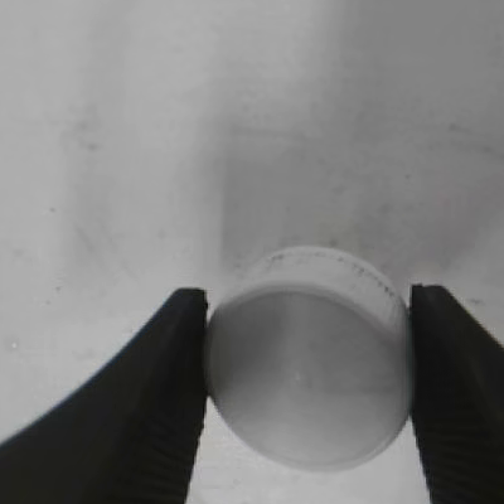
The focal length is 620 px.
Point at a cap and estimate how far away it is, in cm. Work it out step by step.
Position in the image: (309, 357)
Edge pixels: (308, 246), (308, 470)
Size in the image = 470 - 246 = 224 px
Real size ≈ 4.2 cm
Depth = focal length * real size / size in the image = 620 * 4.2 / 224 = 11.6 cm
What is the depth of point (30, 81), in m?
0.139
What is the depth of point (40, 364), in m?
0.154
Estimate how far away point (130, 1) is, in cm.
13.3
